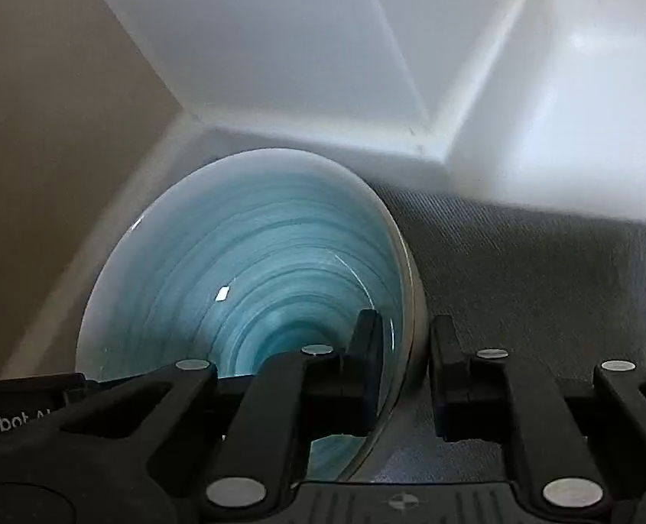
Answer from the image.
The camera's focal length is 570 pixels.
camera range to pixel (25,325) - 10 inches
camera range to pixel (25,114) - 9 inches
camera range to pixel (526,313) - 7 inches
